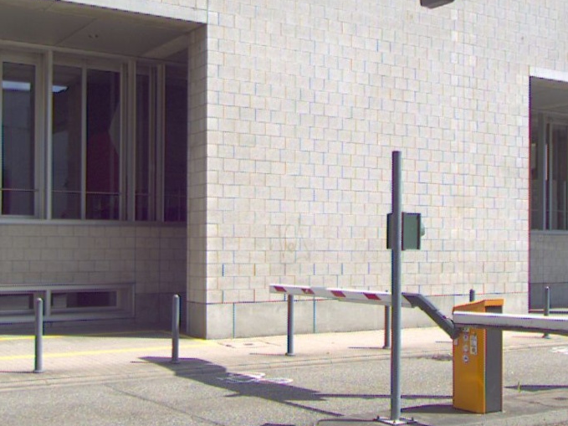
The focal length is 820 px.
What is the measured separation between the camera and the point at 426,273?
15.7 metres

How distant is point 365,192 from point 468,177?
2592 mm

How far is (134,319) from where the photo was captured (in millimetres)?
14671

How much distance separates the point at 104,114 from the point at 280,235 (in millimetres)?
5981

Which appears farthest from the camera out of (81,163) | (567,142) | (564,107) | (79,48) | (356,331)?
(567,142)

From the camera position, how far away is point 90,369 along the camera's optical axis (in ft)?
30.8

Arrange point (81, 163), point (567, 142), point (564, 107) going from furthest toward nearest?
point (567, 142) > point (564, 107) > point (81, 163)

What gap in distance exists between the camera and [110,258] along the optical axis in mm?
14691

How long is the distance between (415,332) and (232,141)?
13.9ft

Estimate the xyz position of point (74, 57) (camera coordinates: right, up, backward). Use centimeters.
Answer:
(-383, 273, -1482)

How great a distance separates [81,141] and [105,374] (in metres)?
9.02

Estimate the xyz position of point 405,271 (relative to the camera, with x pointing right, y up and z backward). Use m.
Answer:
(2.17, -1.04, -15.31)

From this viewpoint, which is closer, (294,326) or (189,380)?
(189,380)

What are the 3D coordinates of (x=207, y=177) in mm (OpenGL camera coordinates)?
(-1225, 537, -12892)

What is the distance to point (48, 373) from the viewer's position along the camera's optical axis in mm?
9066

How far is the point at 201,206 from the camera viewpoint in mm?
12860

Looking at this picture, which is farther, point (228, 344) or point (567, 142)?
point (567, 142)

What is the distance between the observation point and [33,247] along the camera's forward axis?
13.8 metres

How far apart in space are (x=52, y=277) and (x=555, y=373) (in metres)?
8.34

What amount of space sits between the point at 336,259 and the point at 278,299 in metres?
1.37

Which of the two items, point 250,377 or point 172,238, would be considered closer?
point 250,377

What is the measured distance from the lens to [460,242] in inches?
635

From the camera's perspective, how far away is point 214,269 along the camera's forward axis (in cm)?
1293
